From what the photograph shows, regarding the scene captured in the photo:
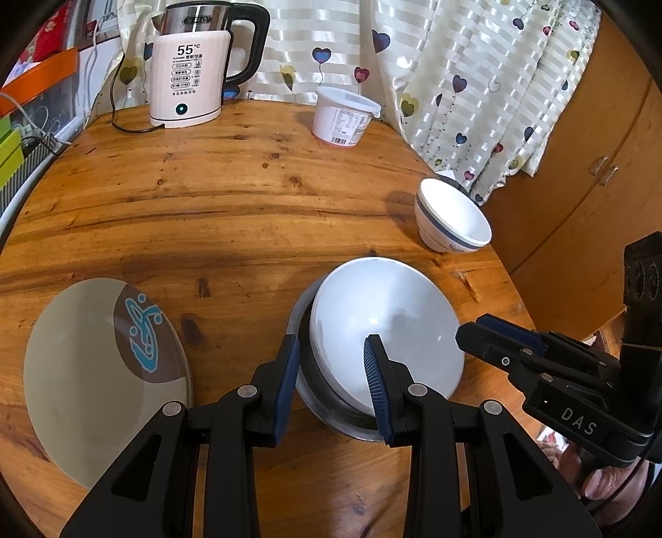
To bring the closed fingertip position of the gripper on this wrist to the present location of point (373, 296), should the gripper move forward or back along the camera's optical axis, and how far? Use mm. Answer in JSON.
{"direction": "forward", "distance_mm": 40}

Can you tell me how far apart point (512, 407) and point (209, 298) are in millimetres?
338

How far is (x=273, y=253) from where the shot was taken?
23.3 cm

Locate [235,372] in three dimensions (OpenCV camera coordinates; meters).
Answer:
(-0.067, 0.068, 0.165)

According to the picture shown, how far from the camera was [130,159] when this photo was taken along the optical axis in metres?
0.25

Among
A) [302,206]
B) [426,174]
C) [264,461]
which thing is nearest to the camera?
[264,461]

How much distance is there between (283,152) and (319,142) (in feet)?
0.29

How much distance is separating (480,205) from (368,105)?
78.9 cm

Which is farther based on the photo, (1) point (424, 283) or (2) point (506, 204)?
(2) point (506, 204)

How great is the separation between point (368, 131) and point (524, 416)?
0.60 meters

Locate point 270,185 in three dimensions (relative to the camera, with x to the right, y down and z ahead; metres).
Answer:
(-0.071, -0.112, 0.290)

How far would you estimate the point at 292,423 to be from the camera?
0.511 feet

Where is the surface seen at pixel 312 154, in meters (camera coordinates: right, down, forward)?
(-0.026, -0.193, 0.366)

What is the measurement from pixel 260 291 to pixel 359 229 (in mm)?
140

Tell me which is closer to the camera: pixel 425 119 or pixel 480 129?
pixel 425 119

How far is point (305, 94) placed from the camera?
0.53 meters

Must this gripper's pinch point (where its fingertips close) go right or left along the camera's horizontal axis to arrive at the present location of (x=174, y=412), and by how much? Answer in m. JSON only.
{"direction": "left", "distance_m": 0.048}

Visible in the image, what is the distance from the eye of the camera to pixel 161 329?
0.437 feet

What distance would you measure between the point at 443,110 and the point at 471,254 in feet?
2.09

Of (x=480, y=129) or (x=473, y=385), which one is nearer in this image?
(x=473, y=385)

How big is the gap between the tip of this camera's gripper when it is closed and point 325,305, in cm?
2.5

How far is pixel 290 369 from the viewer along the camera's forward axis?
9.3cm

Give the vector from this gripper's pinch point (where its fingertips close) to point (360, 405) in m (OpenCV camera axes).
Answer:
(0.016, 0.028, -0.018)

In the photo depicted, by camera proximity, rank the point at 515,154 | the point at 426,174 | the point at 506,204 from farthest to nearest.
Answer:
the point at 506,204
the point at 515,154
the point at 426,174

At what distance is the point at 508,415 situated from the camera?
0.184 feet

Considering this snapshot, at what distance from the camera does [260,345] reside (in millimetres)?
182

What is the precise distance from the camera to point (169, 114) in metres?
0.30
